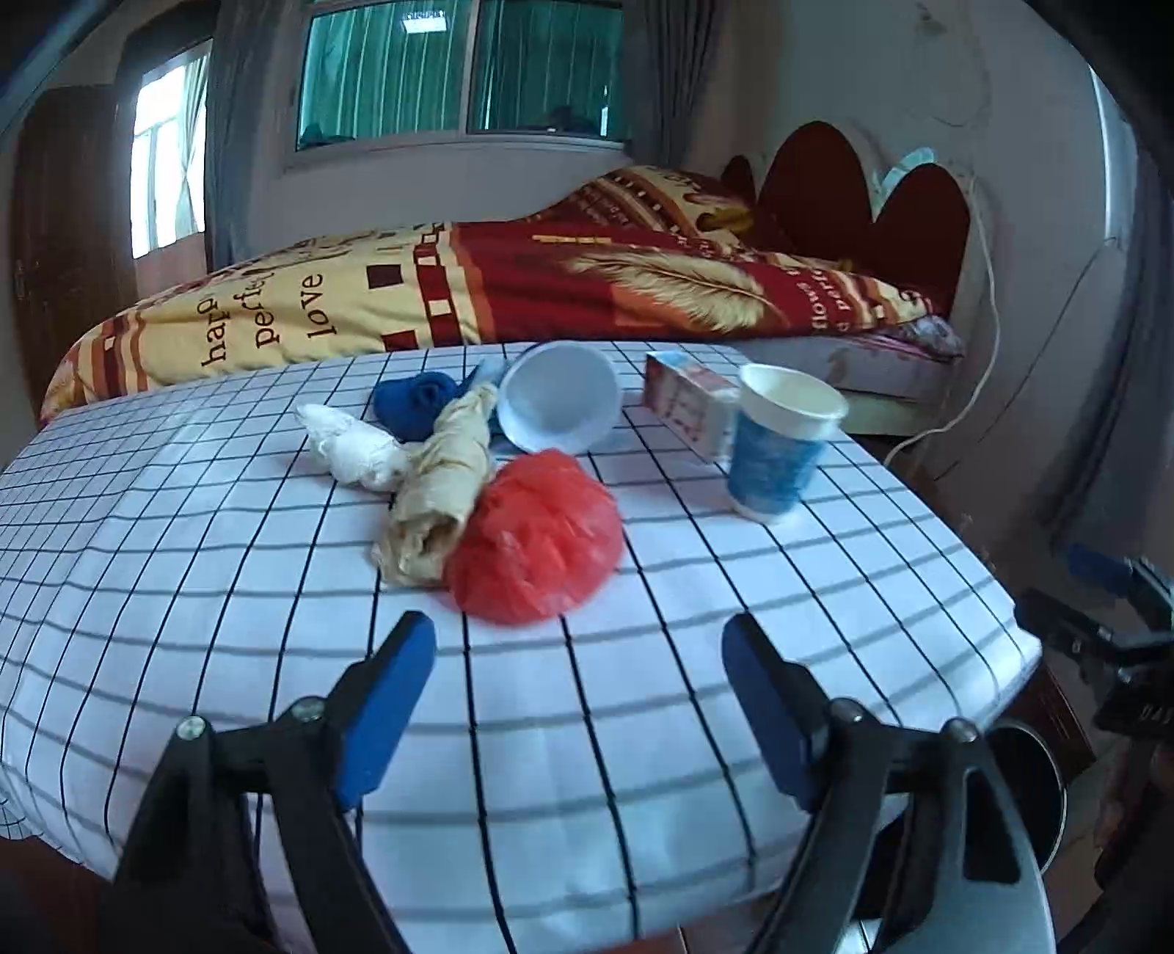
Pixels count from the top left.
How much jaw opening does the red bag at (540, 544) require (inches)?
3.4 in
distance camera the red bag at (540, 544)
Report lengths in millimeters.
191 mm
